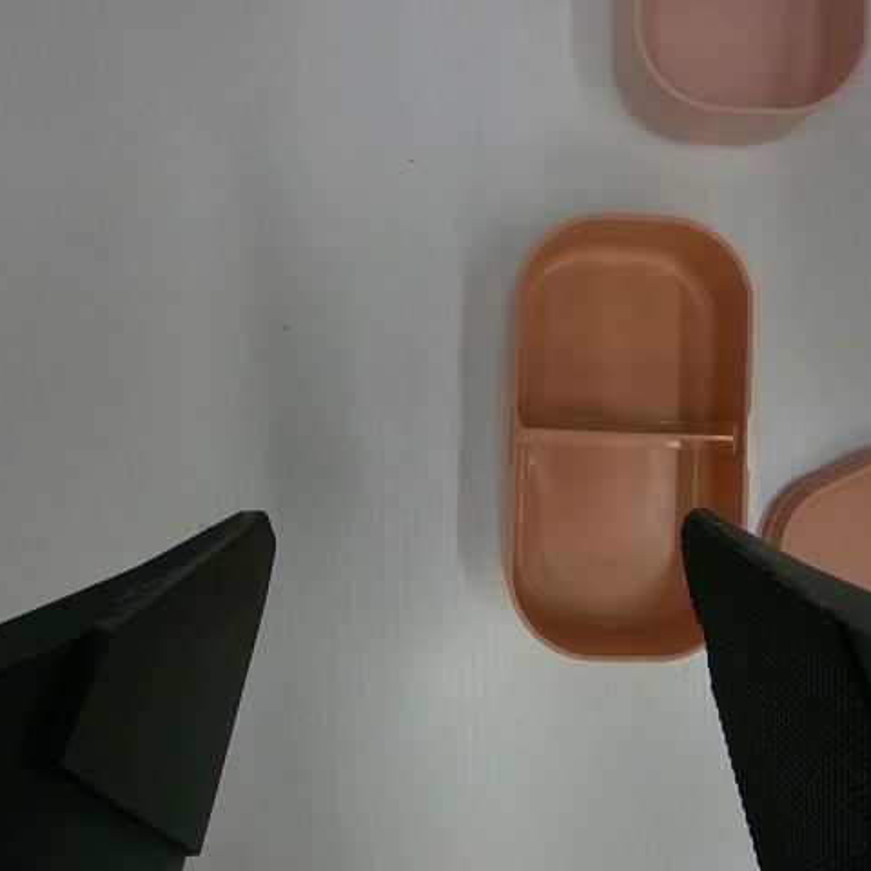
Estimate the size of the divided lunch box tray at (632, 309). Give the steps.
Real span ≈ 19.3 cm
Opposite edges: (623, 657), (635, 216)
Span in the image = √((635 - 623)² + (657 - 216)²) = 441 px
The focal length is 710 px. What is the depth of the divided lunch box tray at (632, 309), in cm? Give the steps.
Depth = focal length · real span / span in the image = 710 · 19.3 / 441 = 31.1 cm
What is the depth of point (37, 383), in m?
0.333
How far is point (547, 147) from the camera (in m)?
0.338
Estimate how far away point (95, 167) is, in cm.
33.2
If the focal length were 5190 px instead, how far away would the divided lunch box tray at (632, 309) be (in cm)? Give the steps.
Depth = focal length · real span / span in the image = 5190 · 19.3 / 441 = 227.1 cm
